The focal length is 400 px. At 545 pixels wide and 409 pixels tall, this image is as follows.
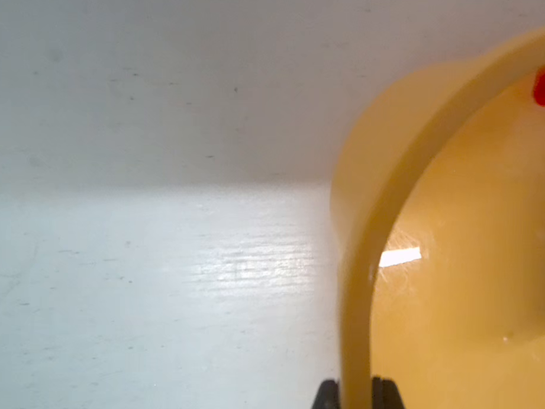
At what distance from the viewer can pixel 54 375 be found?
0.173m

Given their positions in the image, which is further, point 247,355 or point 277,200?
point 247,355

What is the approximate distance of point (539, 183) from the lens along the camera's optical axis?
13.3 centimetres

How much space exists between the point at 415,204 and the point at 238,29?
0.081 metres

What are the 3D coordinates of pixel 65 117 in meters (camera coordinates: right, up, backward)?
(-0.061, 0.026, -0.140)

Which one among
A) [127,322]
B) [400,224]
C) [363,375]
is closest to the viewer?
[363,375]

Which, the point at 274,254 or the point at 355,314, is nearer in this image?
the point at 355,314

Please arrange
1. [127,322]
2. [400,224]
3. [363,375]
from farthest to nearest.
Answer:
[127,322] → [400,224] → [363,375]

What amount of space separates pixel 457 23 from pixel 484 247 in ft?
0.262

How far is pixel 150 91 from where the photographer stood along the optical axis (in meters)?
0.136

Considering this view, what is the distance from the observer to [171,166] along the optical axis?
0.472ft

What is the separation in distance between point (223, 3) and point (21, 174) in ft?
0.266

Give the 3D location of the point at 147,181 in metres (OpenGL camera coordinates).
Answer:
(-0.039, 0.008, -0.146)

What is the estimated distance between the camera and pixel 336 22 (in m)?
0.126

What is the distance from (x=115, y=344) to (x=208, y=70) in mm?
101

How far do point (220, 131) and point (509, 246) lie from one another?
0.382ft

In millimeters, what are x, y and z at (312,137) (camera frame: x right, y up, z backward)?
(15, 22, -139)

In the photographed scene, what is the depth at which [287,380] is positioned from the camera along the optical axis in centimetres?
17.4

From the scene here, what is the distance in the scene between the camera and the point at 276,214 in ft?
0.488

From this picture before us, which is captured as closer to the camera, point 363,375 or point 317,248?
point 363,375

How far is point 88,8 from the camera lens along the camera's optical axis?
129 mm

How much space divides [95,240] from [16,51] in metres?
0.059

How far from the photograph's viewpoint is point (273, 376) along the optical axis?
0.570 feet
